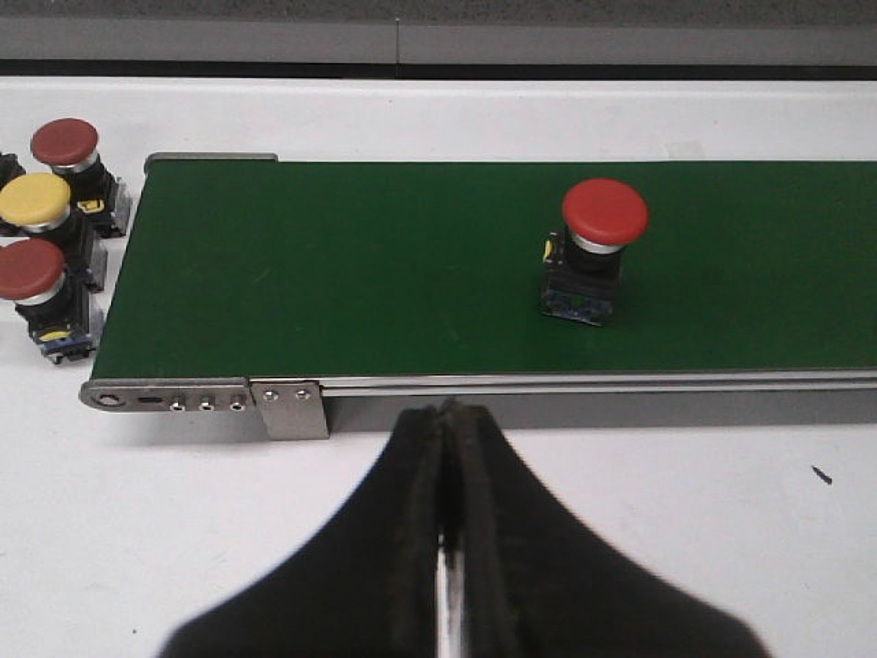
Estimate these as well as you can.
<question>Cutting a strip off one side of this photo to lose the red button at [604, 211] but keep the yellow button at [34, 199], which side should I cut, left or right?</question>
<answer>right</answer>
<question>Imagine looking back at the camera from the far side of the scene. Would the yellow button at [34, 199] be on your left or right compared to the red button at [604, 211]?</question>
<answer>right</answer>
